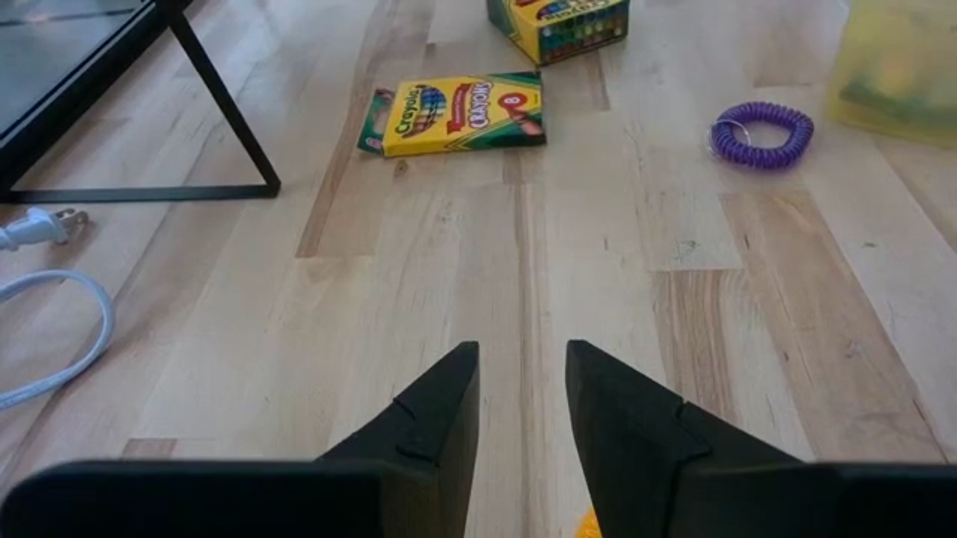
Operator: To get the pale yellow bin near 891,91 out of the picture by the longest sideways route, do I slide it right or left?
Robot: left
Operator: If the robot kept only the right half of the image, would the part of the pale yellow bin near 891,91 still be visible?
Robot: yes
